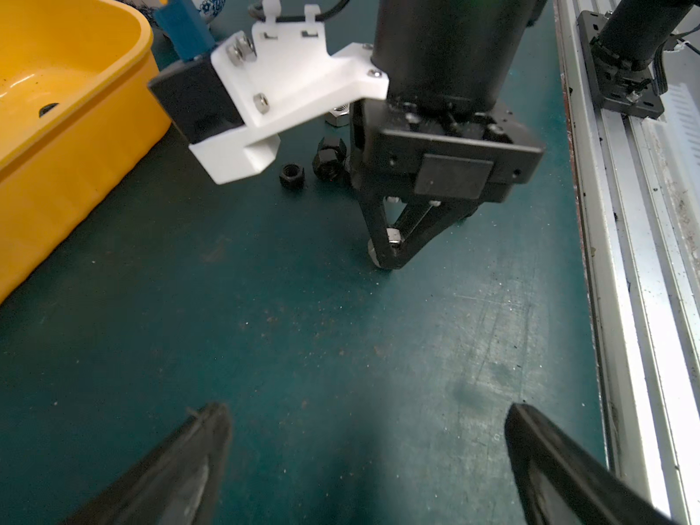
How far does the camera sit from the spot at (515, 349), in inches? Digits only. 7.0
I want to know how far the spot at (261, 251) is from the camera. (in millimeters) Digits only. 201
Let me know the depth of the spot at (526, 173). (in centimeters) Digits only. 10.5
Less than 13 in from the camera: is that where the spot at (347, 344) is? yes
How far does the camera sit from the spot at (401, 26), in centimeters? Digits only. 9.8
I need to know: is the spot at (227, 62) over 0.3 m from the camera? no
